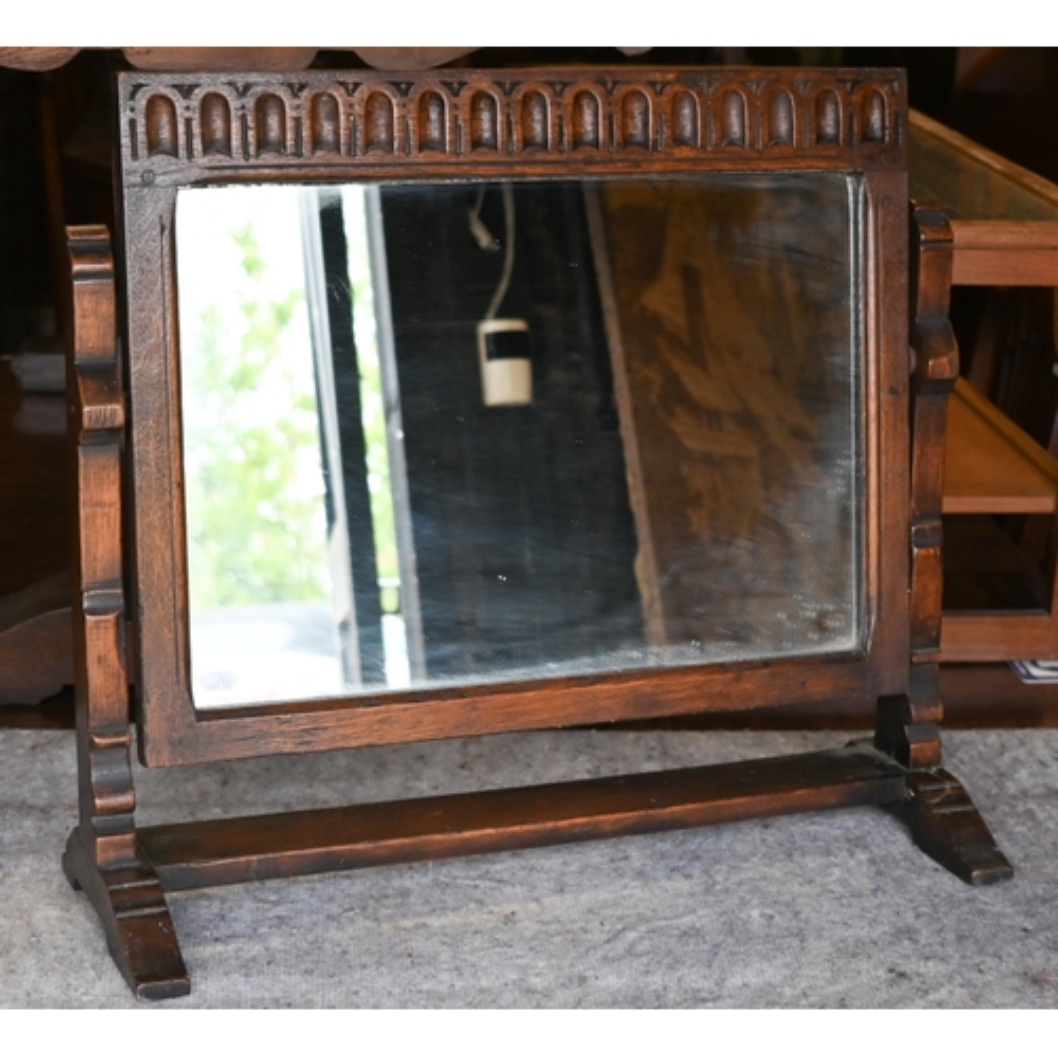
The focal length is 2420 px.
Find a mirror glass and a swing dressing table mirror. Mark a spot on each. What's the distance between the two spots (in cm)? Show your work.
Mirror glass: at (519, 432), depth ≈ 163.6 cm
Swing dressing table mirror: at (502, 451), depth ≈ 163.4 cm
Difference in the image plane ≈ 1.7 cm
Depth difference = 163.6 - 163.4 = 0.2 cm
Distance = √(difference in the image plane² + depth difference²) = √(1.7² + 0.2²) = 1.7 cm
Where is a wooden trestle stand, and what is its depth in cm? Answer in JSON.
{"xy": [502, 813], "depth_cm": 165.2}
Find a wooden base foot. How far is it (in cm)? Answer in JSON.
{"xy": [132, 921], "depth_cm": 152.7}
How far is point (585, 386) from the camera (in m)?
1.67
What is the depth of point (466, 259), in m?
1.60
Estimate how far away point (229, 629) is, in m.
1.56
